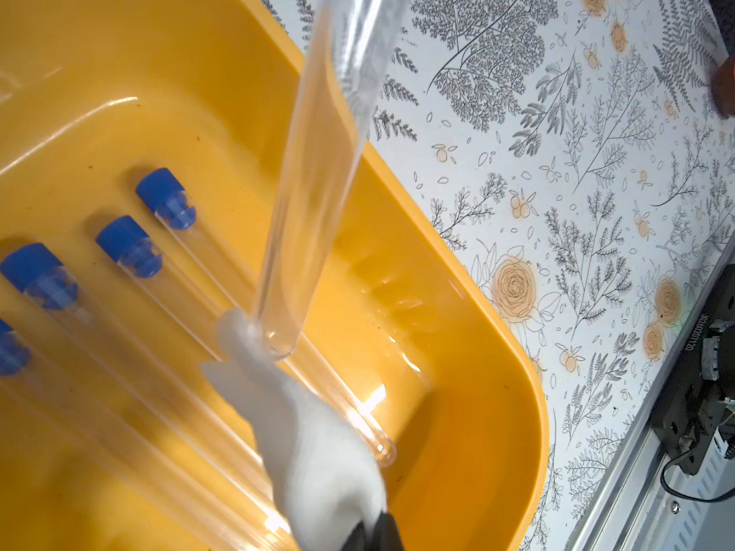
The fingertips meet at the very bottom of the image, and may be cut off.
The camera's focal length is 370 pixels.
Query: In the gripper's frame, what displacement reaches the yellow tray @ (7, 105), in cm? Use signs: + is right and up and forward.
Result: -11.6, 9.2, 7.4
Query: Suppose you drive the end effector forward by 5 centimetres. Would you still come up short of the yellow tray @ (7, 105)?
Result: Yes.
